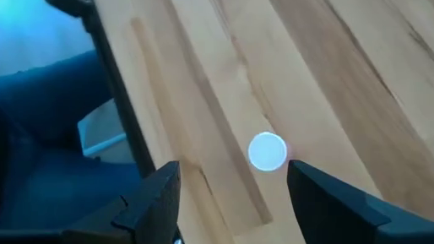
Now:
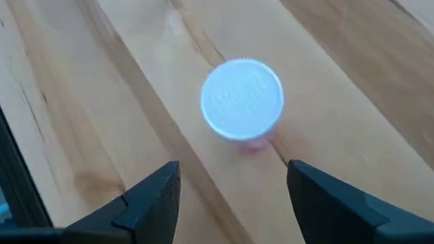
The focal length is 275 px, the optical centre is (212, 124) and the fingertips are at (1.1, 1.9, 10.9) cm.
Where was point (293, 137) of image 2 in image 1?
[302, 157]
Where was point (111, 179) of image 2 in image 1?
[195, 163]
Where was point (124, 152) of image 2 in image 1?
[204, 149]
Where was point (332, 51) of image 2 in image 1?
[336, 111]
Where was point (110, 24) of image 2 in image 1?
[202, 70]
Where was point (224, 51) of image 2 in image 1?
[271, 100]
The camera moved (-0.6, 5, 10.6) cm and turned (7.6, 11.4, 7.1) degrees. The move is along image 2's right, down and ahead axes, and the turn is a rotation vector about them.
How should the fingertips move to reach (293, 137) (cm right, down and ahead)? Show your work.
Same point in image 1: (302, 157)
Lens distortion: small
With the camera's turn undone = (302, 157) rotated by (-7.6, -11.4, -7.1) degrees = (251, 185)
Shift in y = 185 - 137 = 48 px
Pixels from centre = 185 - 124 = 61 px
Depth = (focal length · move down - pixels from centre · move ahead) / shift = (275 · 5 - 61 · 10.6) / 48 = (1375 - 646.6) / 48 = 728.4 / 48 = 15.2 cm
Right of the camera = (x - centre x) · depth / focal length = (293 - 212) · 15.2 / 275 = 4.5 cm
Down from the camera = (y - centre y) · depth / focal length = (137 - 124) · 15.2 / 275 = 0.7 cm
From the fingertips = (right, down, depth) - fingertips = (4.5, 0.7, 15.2) - (1.1, 1.9, 10.9) = (3.4, -1.2, 4.3) cm
Is that point where the fingertips would close? no
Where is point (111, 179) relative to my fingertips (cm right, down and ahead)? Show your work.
Same point in image 1: (195, 163)
Lens distortion: small
With the camera's turn undone = (195, 163) rotated by (-7.6, -11.4, -7.1) degrees = (145, 209)
Shift in x = 145 - 111 = 34 px
Pixels from centre = 145 - 212 = -67 px
Depth = (focal length · move right - pixels from centre · move ahead) / shift = (275 · (-0.6) - (-67) · 10.6) / 34 = (-165 - (-710.2)) / 34 = 545.2 / 34 = 16.0 cm
Right of the camera = (x - centre x) · depth / focal length = (111 - 212) · 16.0 / 275 = -5.9 cm
Down from the camera = (y - centre y) · depth / focal length = (179 - 124) · 16.0 / 275 = 3.2 cm
From the fingertips = (right, down, depth) - fingertips = (-5.9, 3.2, 16.0) - (1.1, 1.9, 10.9) = (-7.0, 1.3, 5.1) cm
Is that point where the fingertips would close? no
